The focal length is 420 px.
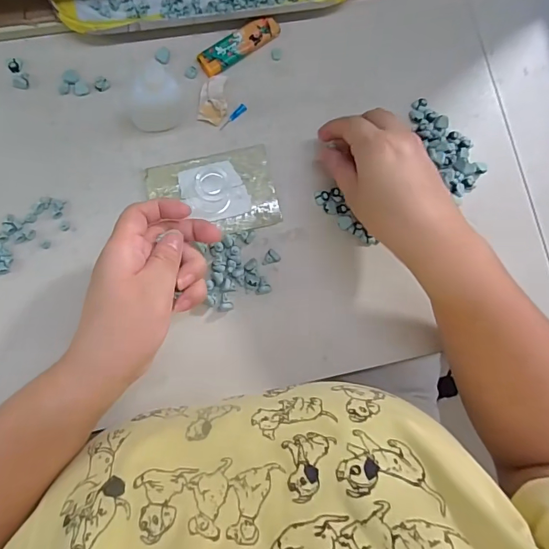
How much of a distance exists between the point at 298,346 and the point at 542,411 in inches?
6.33

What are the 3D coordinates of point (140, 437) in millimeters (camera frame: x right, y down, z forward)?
(-86, 102, 267)

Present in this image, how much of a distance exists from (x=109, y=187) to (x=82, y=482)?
0.214 m

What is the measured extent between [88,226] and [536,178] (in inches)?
15.65

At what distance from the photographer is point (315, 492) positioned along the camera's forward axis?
238 mm

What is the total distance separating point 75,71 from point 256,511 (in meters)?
0.344

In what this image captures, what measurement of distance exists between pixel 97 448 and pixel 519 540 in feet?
0.729

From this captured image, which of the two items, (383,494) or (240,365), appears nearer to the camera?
(383,494)

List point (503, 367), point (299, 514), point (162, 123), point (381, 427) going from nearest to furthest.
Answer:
point (299, 514)
point (381, 427)
point (503, 367)
point (162, 123)

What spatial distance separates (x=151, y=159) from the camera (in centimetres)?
33.8

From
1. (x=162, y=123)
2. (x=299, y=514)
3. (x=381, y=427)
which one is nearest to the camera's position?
(x=299, y=514)

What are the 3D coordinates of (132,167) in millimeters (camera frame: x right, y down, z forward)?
(-123, -93, 335)

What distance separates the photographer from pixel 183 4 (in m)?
0.322

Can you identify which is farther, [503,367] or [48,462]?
[503,367]

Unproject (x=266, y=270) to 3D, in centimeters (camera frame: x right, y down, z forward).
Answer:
(-0.9, -0.5, 35.3)

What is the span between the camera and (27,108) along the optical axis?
12.22 inches

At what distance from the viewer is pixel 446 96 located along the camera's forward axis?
394 mm

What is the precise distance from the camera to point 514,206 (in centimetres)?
40.5

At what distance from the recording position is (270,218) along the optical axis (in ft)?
1.150

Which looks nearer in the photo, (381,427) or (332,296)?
(381,427)

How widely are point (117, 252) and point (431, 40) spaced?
349mm

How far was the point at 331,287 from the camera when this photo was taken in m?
0.366

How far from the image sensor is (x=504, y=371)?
0.305 meters
